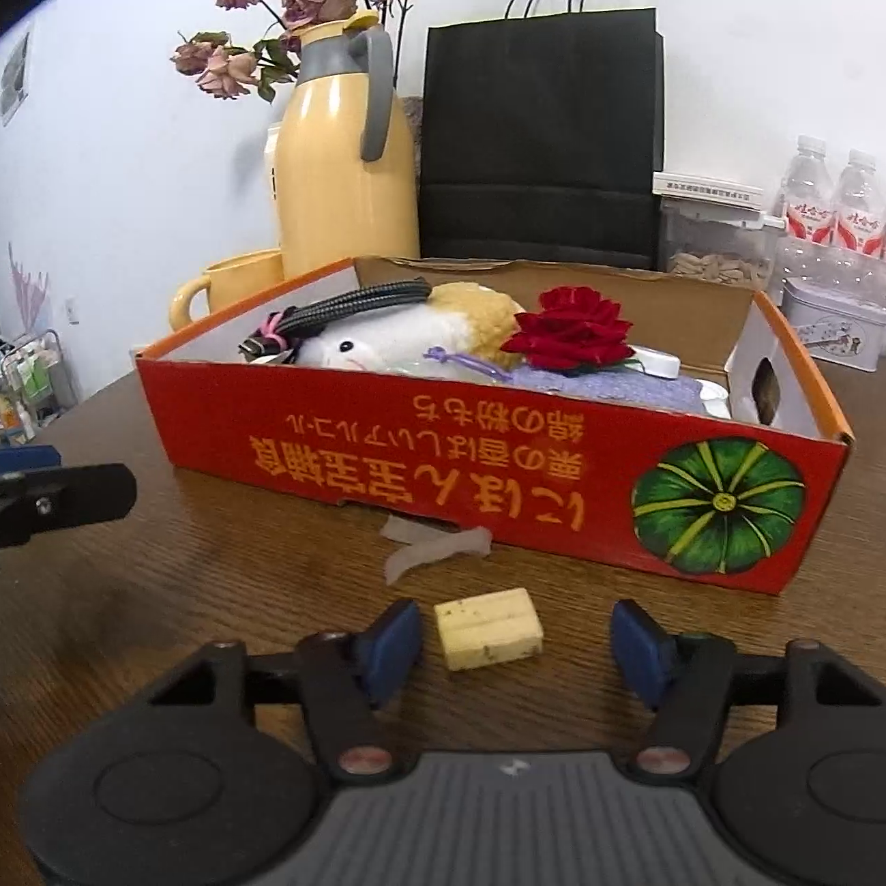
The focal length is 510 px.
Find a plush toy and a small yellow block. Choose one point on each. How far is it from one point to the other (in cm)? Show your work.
Plush toy: pixel (464, 318), depth ≈ 23.9 cm
Small yellow block: pixel (490, 629), depth ≈ 15.4 cm
Gap across the image ≈ 13.0 cm
Depth gap = 23.9 - 15.4 = 8.5 cm
Total distance = √(gap across the image² + depth gap²) = √(13.0² + 8.5²) = 15.5 cm
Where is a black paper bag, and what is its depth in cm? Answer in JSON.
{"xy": [543, 114], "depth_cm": 40.1}
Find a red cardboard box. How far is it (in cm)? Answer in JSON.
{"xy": [684, 496], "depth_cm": 16.2}
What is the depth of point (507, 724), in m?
0.140
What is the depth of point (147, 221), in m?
0.756
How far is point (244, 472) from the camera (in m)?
0.228
